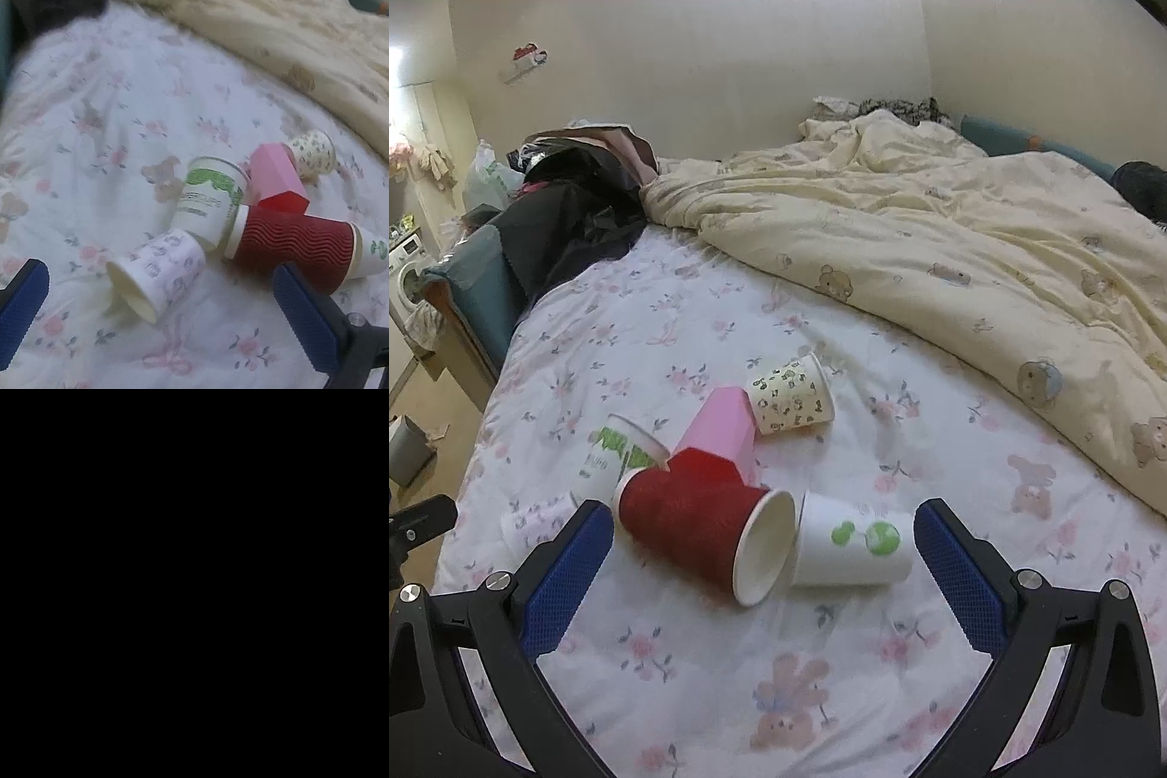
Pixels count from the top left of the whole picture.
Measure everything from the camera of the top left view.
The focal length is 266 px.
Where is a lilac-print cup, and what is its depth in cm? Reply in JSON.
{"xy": [154, 277], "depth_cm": 19.9}
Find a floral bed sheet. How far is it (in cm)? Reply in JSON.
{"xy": [89, 362], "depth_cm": 20.1}
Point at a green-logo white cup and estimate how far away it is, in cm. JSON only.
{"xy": [211, 199], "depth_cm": 25.0}
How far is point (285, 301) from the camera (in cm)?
9.5
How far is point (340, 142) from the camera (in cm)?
37.3
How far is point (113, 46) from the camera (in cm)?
47.8
